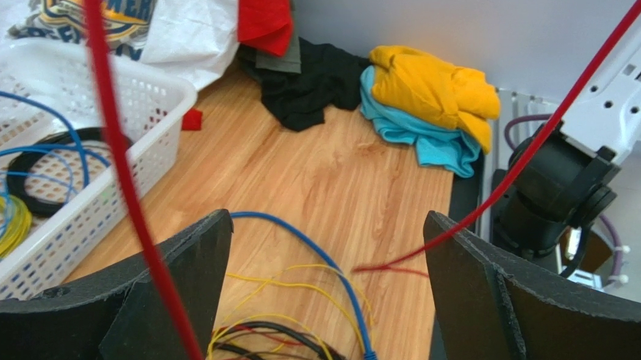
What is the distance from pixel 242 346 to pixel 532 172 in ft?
1.001

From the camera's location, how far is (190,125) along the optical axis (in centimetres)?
54.8

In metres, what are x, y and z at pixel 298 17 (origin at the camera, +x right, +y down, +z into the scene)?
(-0.037, -0.275, 0.664)

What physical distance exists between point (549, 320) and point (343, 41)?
65.7cm

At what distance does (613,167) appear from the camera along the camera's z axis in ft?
1.045

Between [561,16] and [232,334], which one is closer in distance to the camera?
[232,334]

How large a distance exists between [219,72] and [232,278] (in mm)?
300

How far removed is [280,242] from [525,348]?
0.371 m

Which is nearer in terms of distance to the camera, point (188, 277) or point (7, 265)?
point (188, 277)

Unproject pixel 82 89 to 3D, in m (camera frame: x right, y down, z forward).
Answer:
(-0.305, -0.116, 0.506)

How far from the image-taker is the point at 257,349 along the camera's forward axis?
1.160 ft

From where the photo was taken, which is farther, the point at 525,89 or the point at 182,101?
the point at 525,89

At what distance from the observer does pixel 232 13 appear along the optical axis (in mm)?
504

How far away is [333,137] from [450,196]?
177mm

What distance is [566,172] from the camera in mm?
336

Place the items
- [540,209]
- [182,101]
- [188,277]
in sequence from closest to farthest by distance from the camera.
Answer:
[188,277] → [540,209] → [182,101]

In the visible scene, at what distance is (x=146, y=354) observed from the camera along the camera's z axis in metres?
0.082

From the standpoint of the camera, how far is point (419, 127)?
1.746 feet

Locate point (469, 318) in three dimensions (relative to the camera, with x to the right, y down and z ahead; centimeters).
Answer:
(3.8, 3.5, 10.1)

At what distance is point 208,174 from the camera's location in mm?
496

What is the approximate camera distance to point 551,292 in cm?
7.6

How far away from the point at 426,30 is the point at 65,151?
0.540 metres

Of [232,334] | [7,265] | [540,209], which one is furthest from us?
[540,209]
